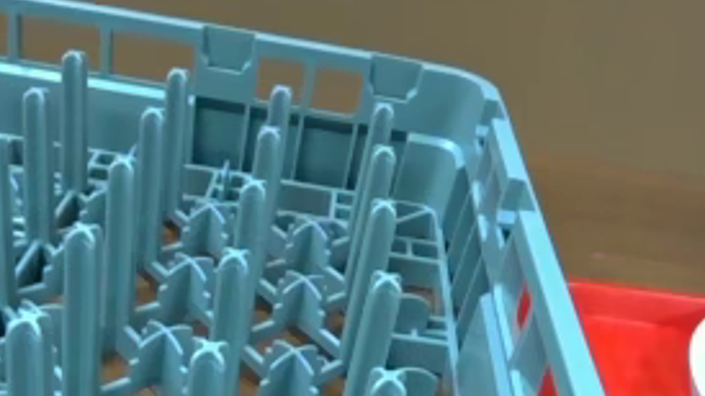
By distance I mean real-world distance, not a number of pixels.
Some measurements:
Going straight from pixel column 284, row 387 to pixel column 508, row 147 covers 0.148 m.
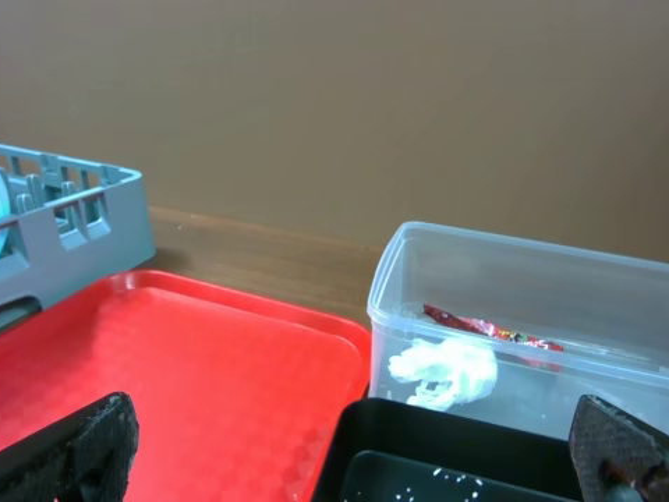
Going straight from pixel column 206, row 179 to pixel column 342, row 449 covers 0.494 m.
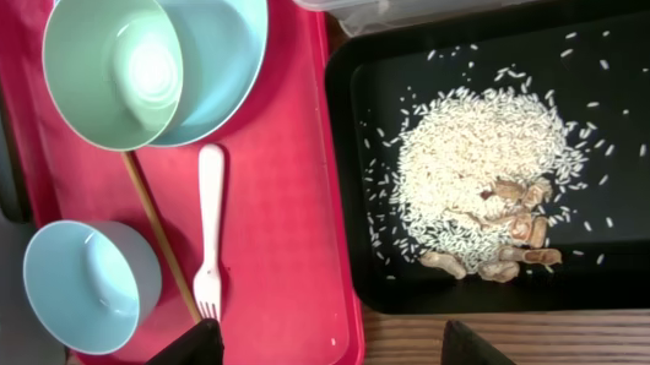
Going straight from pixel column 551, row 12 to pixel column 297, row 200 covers 0.211 m.
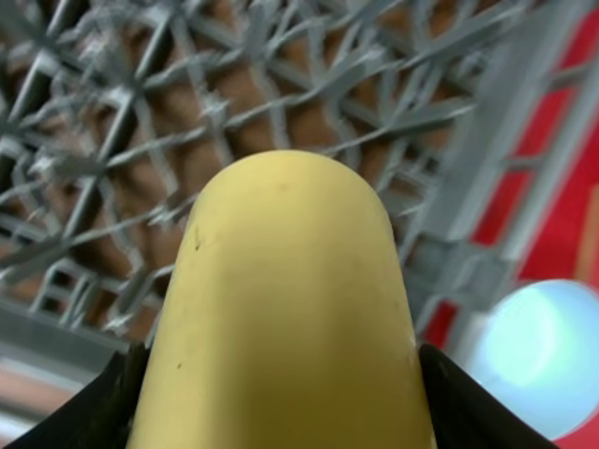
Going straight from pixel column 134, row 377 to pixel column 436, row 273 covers 0.212 m.
